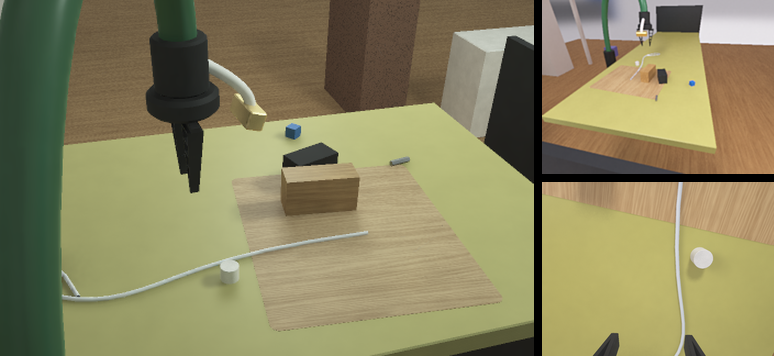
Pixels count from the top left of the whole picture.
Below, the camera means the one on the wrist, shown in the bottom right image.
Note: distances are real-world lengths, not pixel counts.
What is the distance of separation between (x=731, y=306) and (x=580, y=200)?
0.258m

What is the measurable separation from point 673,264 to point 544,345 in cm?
26.5

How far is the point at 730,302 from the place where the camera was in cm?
21.5

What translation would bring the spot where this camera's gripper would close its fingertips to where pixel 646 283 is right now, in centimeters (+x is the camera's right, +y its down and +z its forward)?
(-1.2, -2.6, 11.5)

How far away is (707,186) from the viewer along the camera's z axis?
165 mm

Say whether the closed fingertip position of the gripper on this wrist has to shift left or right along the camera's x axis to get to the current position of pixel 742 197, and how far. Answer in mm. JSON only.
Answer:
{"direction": "right", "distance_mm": 107}

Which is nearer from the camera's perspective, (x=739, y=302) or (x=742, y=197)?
(x=742, y=197)

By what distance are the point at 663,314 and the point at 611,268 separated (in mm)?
107

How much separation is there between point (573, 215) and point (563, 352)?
0.774 ft

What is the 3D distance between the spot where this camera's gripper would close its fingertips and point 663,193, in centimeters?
15.9

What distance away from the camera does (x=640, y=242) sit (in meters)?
0.186

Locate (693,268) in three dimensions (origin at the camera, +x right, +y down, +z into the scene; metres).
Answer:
(0.051, -0.001, 0.198)

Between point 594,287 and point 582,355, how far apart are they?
13.9 centimetres

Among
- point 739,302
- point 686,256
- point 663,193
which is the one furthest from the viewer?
point 739,302

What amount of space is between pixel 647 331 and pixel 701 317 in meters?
0.093

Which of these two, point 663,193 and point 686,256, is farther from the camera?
point 686,256

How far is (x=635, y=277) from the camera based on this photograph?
202mm

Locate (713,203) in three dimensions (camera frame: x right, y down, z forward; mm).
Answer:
(68, -81, 171)

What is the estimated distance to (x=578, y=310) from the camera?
0.722 feet

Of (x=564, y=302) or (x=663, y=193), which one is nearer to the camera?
(x=663, y=193)

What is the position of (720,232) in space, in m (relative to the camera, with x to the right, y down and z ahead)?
(0.082, -0.047, 0.182)

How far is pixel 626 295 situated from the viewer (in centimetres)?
21.1

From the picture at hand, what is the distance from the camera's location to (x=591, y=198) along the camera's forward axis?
0.169m

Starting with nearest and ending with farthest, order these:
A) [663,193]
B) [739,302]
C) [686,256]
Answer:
[663,193], [686,256], [739,302]

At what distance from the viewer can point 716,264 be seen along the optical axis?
196 mm

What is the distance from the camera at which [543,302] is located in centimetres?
21.5
